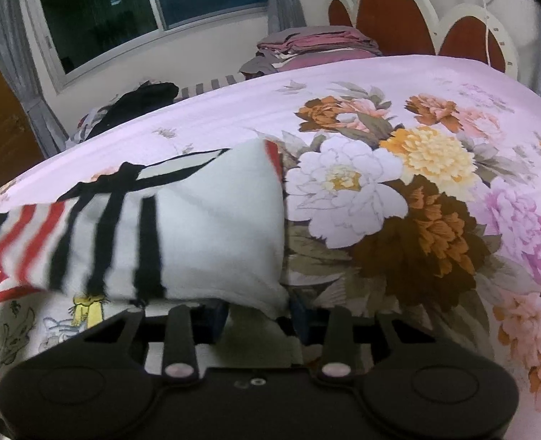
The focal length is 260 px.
**Less than 0.14m between the lens and the floral bedsheet at pixel (391,106)?**
No.

**How far is point (371,93) from where the picture was taken? Use meters.**
0.368m.

**which is deeper point (296,116) or point (170,66)**
Point (170,66).

**i need the depth for point (371,301)
Use meters.**
0.158m.

**Which one is closer to the lens, point (269,305) or point (113,46), in this image?**
Point (269,305).

